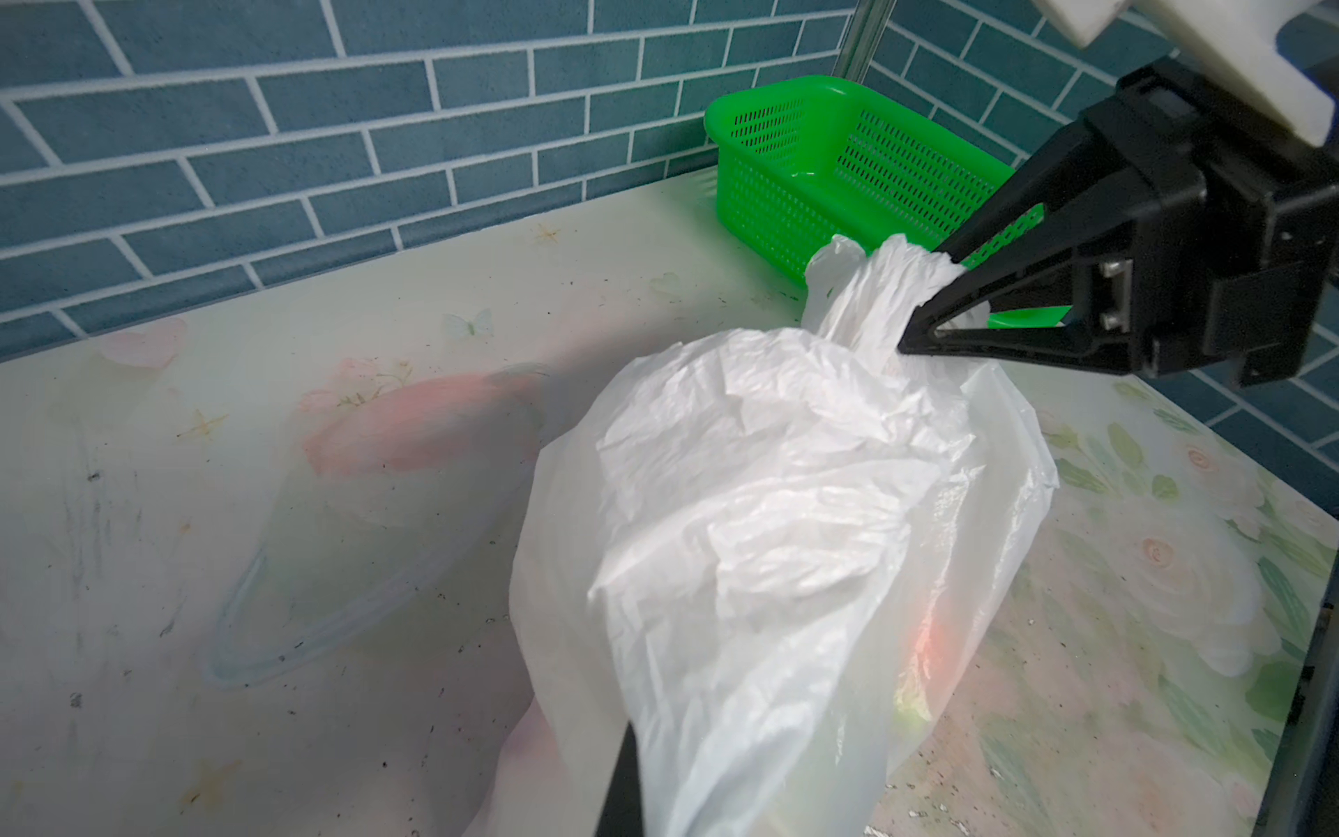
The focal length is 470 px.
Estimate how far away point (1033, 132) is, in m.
0.55
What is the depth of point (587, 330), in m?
0.43
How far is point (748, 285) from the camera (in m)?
0.50
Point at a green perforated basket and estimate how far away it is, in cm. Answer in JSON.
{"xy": [834, 161], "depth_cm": 61.6}
